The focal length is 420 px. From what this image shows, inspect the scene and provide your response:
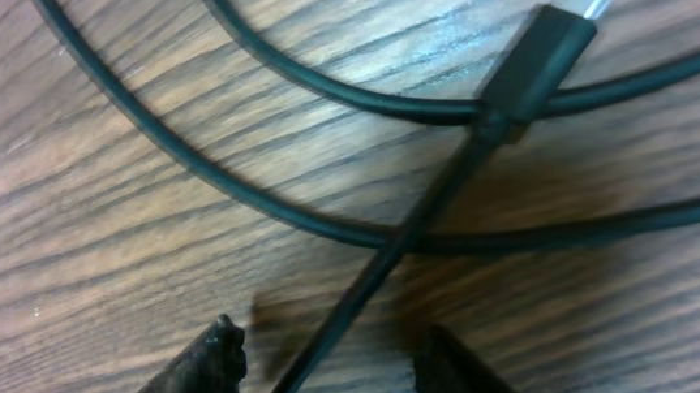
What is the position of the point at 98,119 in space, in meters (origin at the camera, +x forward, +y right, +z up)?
(0.114, -0.069, 0.021)

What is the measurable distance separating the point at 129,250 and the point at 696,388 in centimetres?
13.7

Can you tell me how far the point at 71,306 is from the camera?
4.87 inches

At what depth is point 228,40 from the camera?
10.2 centimetres

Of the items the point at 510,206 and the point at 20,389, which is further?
the point at 20,389

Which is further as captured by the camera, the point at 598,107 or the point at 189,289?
the point at 189,289

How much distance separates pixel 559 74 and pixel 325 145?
50 mm

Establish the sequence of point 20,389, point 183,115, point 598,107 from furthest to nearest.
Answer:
point 20,389, point 183,115, point 598,107

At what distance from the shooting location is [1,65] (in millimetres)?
119

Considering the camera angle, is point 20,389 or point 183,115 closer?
point 183,115

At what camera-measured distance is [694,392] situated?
3.47 inches

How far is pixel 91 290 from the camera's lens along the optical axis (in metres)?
0.121

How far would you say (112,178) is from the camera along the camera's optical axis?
0.115 meters

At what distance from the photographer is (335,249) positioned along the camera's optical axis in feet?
0.335

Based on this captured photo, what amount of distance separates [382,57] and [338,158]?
25 mm

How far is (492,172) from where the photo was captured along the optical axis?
0.092 m

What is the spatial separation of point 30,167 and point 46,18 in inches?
1.68

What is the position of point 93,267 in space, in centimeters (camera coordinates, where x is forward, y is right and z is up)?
(12.0, -7.4, -2.1)

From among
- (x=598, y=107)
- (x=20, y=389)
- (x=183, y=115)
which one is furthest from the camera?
(x=20, y=389)

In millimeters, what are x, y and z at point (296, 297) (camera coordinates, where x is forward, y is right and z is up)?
(106, -13, -25)

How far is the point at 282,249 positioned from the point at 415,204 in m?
0.035

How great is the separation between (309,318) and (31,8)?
115 millimetres

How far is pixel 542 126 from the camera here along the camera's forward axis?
0.088 metres
